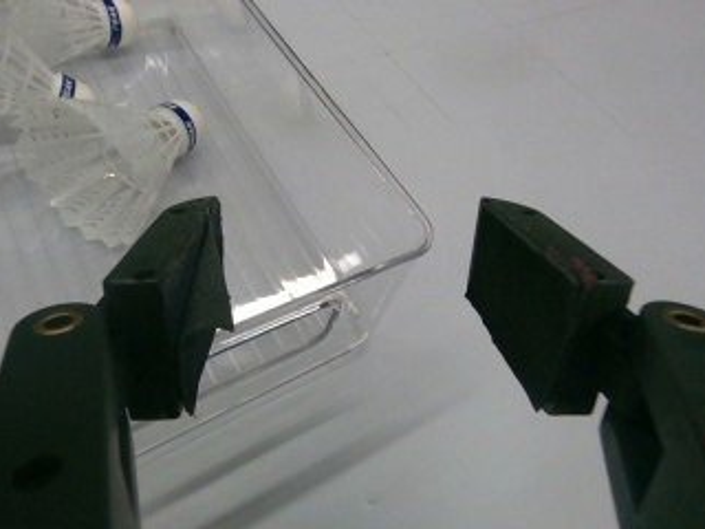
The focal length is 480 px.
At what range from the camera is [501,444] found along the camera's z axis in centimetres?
20.1

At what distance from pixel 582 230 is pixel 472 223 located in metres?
0.068

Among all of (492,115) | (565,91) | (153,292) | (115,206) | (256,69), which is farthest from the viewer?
(565,91)

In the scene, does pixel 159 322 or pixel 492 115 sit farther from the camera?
pixel 492 115

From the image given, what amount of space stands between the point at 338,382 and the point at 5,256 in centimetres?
15.3

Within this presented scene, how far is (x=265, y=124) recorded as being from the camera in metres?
0.273

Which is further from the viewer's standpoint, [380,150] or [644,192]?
[644,192]

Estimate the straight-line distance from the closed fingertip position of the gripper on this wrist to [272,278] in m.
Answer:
0.117

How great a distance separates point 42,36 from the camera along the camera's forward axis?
0.219m

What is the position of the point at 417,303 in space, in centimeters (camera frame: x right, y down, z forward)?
(3.0, 1.8, 22.9)

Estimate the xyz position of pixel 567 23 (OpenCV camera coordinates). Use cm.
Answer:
(18.0, -20.3, 41.1)

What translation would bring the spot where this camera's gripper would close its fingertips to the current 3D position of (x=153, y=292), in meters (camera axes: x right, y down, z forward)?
(-0.030, 0.009, -0.034)

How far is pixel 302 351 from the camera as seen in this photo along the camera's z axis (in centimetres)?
20.3

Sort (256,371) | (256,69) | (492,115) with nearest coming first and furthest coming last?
1. (256,371)
2. (256,69)
3. (492,115)

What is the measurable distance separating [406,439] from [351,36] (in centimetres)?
27.4

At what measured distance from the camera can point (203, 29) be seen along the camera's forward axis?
30.8cm

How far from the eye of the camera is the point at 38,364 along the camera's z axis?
0.205ft

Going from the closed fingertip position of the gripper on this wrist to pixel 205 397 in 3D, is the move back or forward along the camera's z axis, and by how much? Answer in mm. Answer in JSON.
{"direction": "forward", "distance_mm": 76}

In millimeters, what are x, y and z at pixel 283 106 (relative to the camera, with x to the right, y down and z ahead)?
(-42, -94, 284)

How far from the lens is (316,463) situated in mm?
181

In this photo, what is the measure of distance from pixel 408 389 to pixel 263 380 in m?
0.062

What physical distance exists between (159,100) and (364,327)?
0.570ft

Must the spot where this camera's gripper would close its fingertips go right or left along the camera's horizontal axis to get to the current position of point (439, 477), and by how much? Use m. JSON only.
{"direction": "right", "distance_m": 0.035}

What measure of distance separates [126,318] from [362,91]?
264mm

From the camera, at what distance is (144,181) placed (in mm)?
186

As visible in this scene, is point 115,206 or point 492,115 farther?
point 492,115

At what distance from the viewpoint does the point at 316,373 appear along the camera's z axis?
20.0 cm
